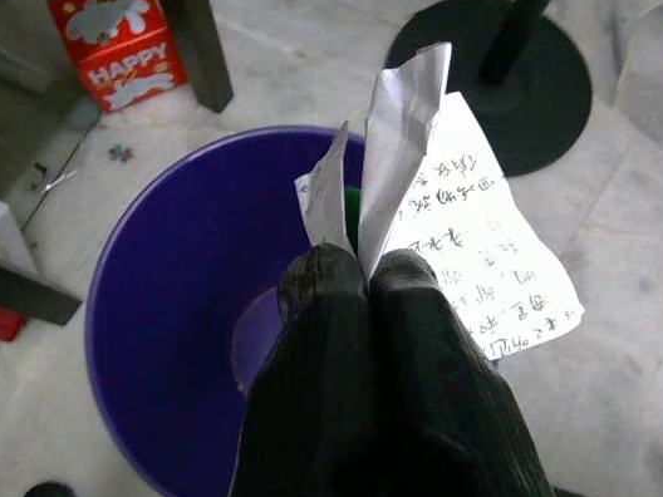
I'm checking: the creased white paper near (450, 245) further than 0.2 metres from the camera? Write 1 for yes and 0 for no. 0
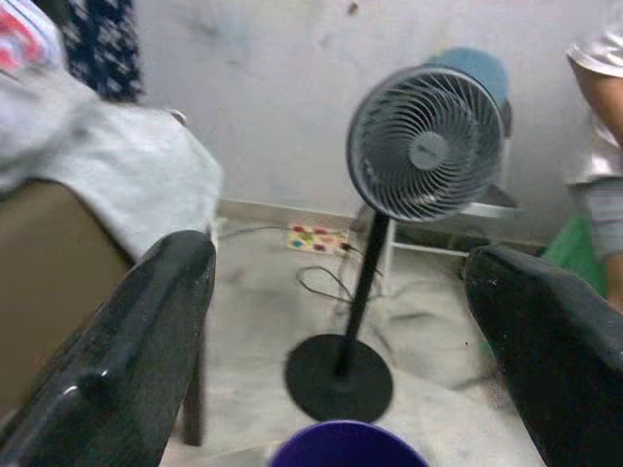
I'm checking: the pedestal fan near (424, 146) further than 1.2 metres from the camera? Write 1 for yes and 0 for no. 0
